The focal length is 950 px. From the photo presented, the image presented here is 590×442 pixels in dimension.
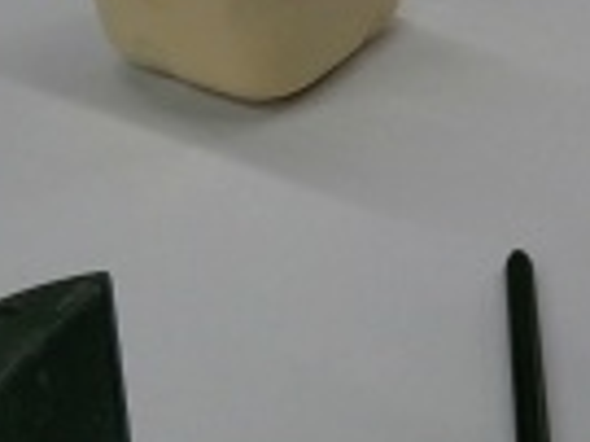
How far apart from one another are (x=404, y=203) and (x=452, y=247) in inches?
0.89

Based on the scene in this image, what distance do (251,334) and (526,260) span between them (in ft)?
0.23

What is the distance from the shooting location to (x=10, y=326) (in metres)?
0.09

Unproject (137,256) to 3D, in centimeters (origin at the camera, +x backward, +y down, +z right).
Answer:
(-25.9, 0.9, -4.0)

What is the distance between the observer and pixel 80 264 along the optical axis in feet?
0.85

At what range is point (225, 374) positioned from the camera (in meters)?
0.22

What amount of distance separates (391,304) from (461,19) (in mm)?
144

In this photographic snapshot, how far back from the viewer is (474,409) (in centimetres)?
20.4

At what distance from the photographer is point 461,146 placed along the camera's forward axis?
27.8cm

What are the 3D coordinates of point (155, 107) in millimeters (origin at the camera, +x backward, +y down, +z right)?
(-314, -36, -42)

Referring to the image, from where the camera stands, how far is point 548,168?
266 mm

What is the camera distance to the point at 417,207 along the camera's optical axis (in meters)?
0.26

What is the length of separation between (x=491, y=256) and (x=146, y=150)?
0.11m

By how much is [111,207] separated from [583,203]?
13.1 cm

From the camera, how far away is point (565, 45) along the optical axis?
1.040 ft

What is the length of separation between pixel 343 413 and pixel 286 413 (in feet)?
0.04

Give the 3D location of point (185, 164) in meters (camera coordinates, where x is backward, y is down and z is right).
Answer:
(-0.288, -0.016, -0.030)

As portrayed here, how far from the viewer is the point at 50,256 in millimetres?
264
